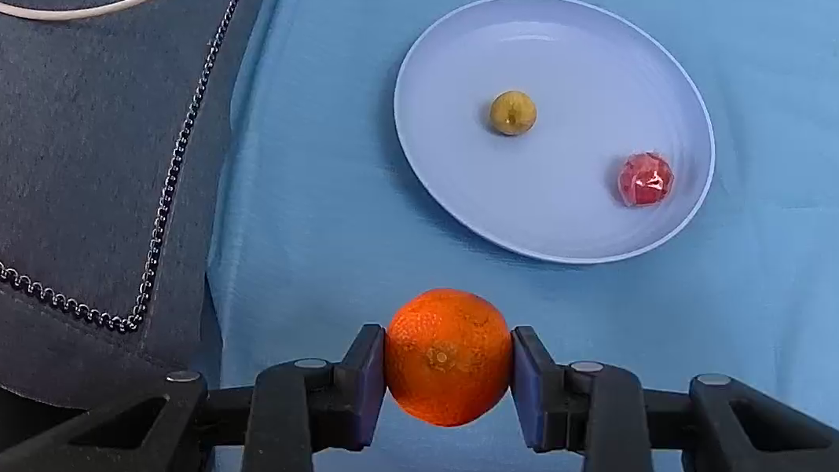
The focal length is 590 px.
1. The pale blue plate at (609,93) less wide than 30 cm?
yes
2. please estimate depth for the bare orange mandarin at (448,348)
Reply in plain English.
Roughly 13.1 cm from the viewpoint.
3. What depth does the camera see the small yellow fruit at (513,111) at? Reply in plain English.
34.2 cm.
